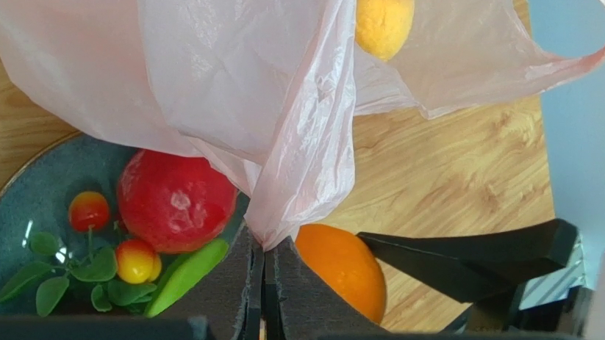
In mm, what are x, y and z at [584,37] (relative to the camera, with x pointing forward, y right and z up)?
(680, 385, 181)

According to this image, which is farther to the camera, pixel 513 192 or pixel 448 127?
pixel 513 192

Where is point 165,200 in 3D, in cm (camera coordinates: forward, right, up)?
(27.1, -7.9, -1.7)

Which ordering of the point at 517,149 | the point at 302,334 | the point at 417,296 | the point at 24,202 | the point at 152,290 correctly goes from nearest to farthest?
the point at 302,334 → the point at 24,202 → the point at 152,290 → the point at 417,296 → the point at 517,149

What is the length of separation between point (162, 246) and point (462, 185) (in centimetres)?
41.8

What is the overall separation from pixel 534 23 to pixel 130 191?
66.1 cm

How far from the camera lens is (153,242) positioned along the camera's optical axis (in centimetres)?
28.4

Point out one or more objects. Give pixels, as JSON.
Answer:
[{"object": "bag", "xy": [384, 14]}]

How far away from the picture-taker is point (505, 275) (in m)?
0.23

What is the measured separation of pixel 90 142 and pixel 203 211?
0.09 metres

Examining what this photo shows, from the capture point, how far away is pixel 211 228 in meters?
0.29

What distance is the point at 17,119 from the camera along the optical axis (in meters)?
0.29

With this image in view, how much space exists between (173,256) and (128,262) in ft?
0.12

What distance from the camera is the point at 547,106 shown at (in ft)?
2.46

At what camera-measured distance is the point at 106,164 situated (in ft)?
1.01

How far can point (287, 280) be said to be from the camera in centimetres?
9.9

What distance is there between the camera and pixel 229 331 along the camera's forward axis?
7.1cm

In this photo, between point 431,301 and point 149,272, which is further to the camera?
point 431,301
